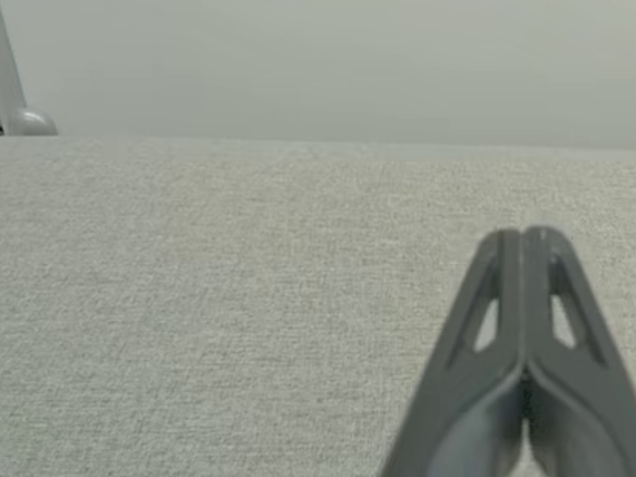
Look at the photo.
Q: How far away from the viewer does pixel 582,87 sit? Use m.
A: roughly 0.651 meters
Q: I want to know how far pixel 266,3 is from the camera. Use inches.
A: roughly 26.6 inches
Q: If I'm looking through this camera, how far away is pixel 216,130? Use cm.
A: roughly 76.3 centimeters
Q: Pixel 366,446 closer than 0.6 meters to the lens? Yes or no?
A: yes
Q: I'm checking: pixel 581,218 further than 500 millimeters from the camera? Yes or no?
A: no
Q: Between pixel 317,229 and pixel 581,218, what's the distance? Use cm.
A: roughly 13.5 centimeters
